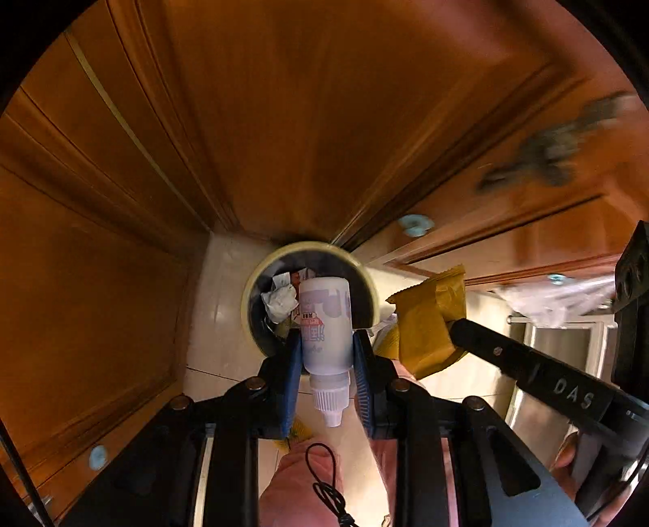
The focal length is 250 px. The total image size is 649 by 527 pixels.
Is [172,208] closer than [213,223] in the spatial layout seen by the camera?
Yes

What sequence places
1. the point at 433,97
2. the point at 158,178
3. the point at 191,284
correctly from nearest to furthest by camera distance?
the point at 433,97 < the point at 158,178 < the point at 191,284

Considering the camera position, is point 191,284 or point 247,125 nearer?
point 247,125

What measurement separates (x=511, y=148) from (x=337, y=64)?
12.2cm

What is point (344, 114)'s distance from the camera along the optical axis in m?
0.141

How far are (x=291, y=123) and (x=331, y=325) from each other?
0.148 m

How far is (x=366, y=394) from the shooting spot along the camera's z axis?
7.6 centimetres

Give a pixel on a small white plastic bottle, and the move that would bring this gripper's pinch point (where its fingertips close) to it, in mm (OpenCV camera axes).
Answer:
(325, 324), offset (2, -12, -19)

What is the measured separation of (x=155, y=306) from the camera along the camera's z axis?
1.128 ft

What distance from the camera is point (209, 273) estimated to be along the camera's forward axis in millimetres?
575

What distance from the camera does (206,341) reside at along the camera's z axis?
1.823ft

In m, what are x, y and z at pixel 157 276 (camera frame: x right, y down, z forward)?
(-0.264, 0.003, 0.337)

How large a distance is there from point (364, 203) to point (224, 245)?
434 millimetres

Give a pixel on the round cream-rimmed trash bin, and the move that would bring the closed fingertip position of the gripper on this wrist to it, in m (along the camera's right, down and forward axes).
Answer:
(308, 246), offset (-0.023, -0.082, 0.287)

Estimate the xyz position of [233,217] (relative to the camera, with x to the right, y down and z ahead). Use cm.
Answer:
(-16.0, -10.4, 42.3)

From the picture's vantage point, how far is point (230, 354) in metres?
0.566

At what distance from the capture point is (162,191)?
0.938 ft

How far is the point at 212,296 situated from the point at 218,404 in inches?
21.92

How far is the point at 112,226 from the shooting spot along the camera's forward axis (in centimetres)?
19.6

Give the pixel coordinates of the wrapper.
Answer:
(426, 320)
